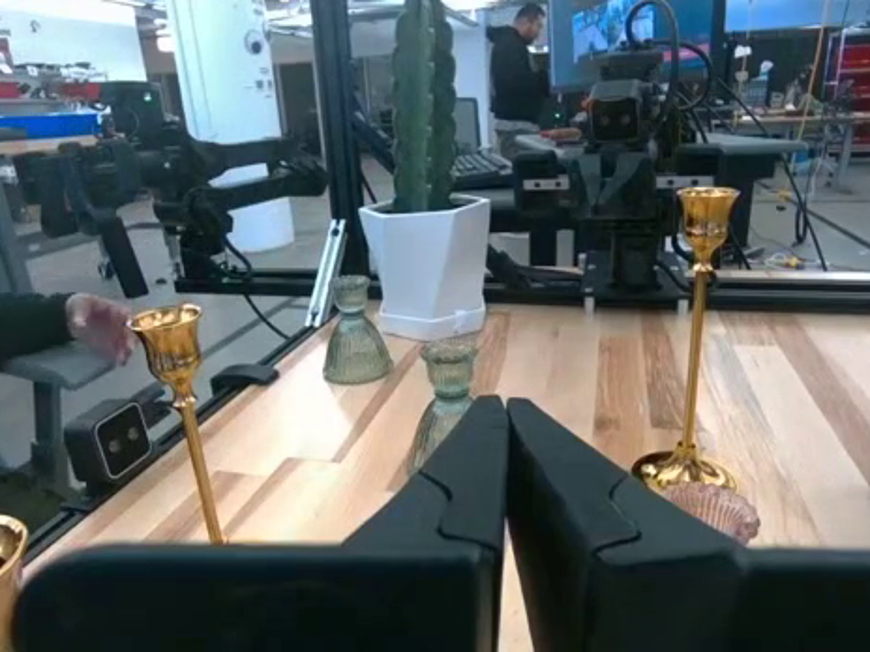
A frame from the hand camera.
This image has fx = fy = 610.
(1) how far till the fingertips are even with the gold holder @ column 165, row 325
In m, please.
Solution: about 0.156 meters
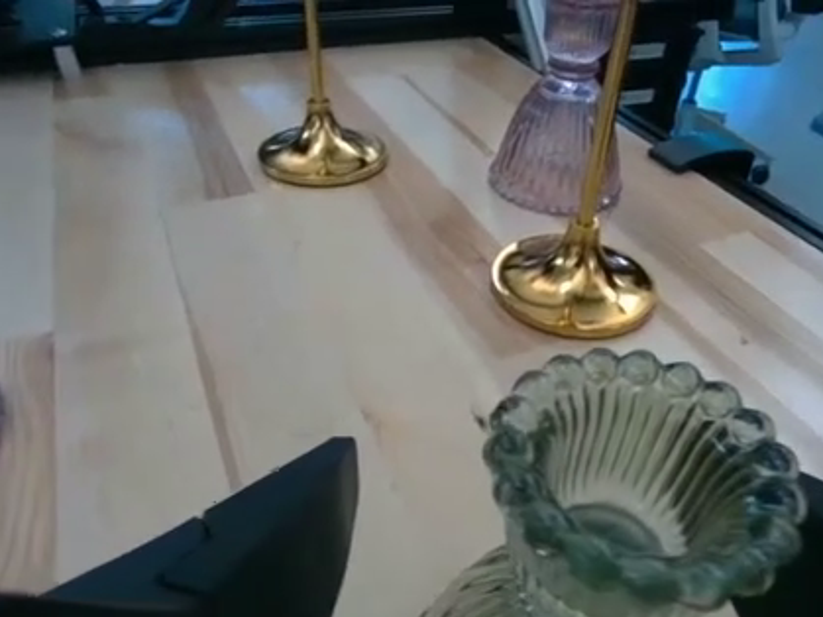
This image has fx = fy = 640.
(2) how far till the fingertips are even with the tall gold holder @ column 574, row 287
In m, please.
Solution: about 0.146 meters
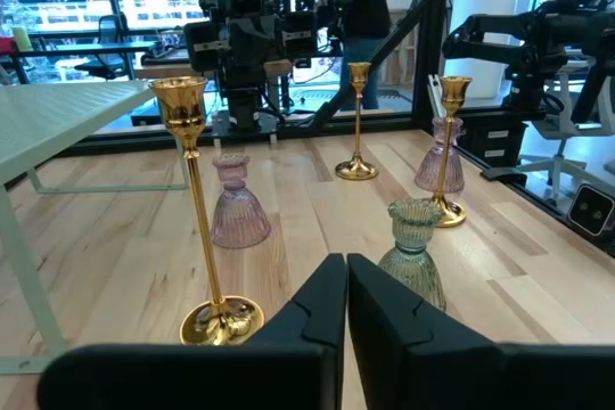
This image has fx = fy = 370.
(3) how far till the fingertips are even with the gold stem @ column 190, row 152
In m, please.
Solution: about 0.135 meters
